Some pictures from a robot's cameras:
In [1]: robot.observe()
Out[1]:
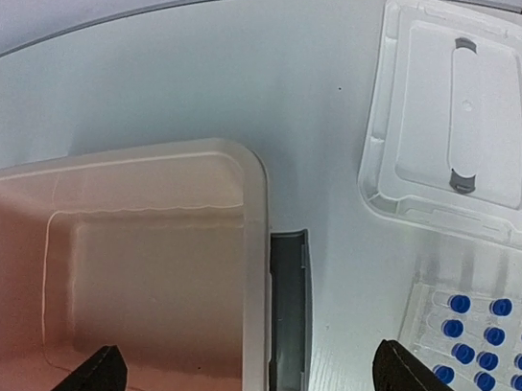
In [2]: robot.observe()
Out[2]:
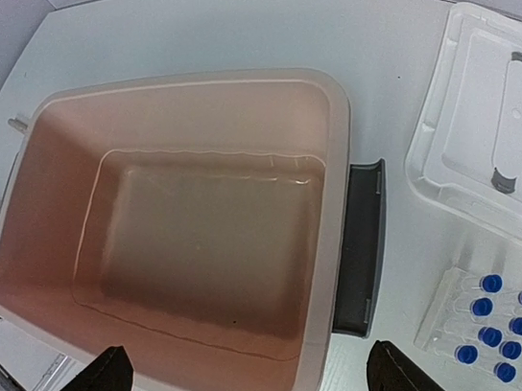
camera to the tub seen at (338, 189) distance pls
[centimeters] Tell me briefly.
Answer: Approximately 17.3 cm.
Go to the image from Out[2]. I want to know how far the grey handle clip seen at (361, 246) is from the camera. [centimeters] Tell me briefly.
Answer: The depth is 17.6 cm.
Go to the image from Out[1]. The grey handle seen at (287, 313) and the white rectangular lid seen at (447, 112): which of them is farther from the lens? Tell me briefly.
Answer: I'd go with the white rectangular lid.
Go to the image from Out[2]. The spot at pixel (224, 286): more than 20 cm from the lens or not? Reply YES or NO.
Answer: YES.
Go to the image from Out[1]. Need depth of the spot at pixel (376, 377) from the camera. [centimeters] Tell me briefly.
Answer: Approximately 9.2 cm.
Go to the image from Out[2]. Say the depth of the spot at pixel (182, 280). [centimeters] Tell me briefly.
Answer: 33.0 cm from the camera.
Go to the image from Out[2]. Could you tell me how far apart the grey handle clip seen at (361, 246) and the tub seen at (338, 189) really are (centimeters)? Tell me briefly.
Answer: Best guess: 3.5 cm.
